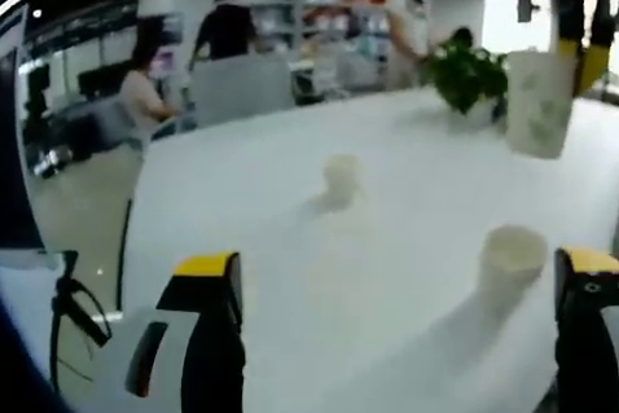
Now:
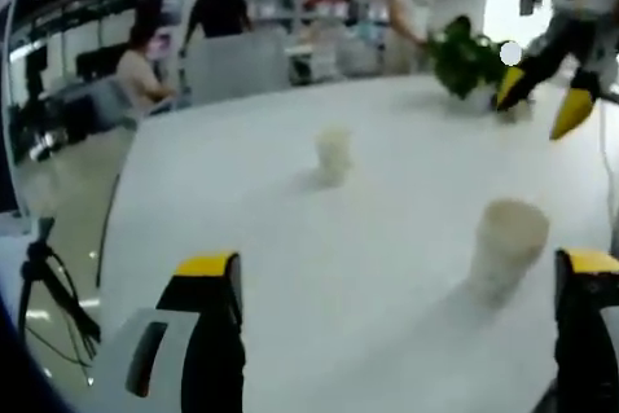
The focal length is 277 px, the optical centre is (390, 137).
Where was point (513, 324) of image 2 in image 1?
[516, 337]
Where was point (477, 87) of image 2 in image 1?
[478, 101]
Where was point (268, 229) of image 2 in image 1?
[281, 255]
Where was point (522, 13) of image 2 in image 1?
[520, 20]
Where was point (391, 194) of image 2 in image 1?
[398, 216]
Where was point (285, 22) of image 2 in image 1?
[286, 37]
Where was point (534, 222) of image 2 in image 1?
[534, 245]
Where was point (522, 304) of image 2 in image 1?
[524, 319]
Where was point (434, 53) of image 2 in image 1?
[435, 69]
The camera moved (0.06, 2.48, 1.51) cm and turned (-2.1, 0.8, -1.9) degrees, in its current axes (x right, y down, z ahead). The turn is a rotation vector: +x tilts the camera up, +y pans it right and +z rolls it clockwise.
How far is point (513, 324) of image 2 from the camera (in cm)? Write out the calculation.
Match in image 1: (516, 337)
Lens distortion: too large to triangulate
Depth ≈ 23.1 cm
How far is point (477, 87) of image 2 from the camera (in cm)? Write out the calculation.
Match in image 1: (478, 101)
Lens distortion: small
With the camera's turn undone = (478, 101) rotated by (2.1, -0.8, 1.9) degrees = (476, 94)
Parallax in y = 94 - 87 = 7 px, too small to triangulate
Depth ≈ 89.7 cm
